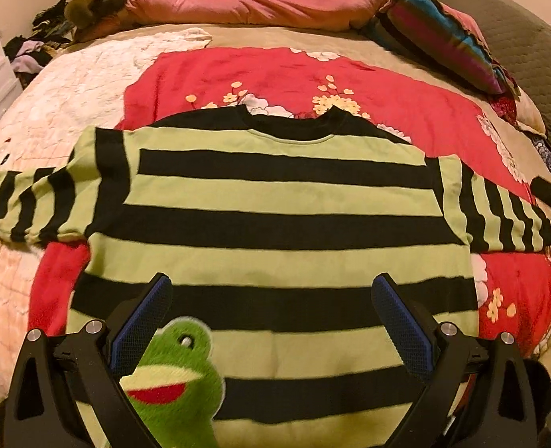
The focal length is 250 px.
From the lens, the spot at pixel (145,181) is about 24 cm away.
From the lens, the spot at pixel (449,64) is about 51 cm away.
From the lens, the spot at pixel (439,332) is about 7 cm away.
